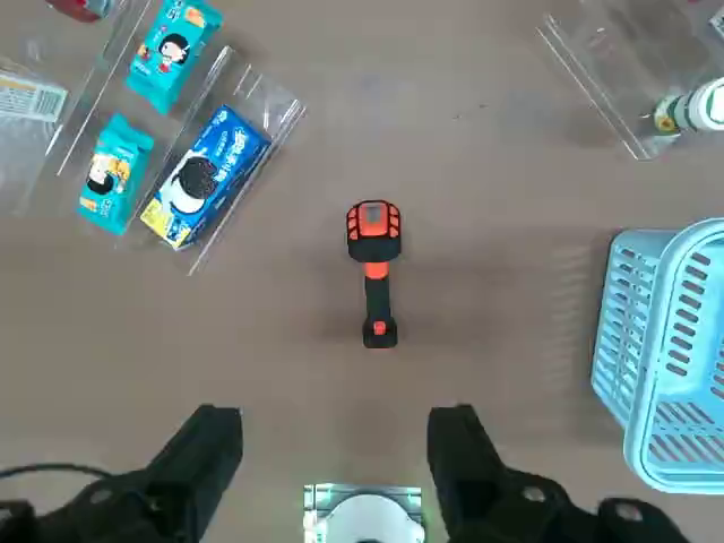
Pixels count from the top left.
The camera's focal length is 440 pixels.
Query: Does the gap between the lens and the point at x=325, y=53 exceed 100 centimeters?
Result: no
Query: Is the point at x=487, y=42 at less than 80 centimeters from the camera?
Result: yes
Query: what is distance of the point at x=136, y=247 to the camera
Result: 64.0 centimeters
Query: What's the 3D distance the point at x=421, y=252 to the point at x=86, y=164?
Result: 49.1 centimeters
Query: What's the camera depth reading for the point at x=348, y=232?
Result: 57.6 centimeters
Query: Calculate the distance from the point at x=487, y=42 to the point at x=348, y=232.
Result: 30.4 centimeters
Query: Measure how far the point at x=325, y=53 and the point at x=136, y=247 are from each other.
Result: 38.4 centimeters
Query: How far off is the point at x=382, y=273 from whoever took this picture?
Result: 56.6 centimeters
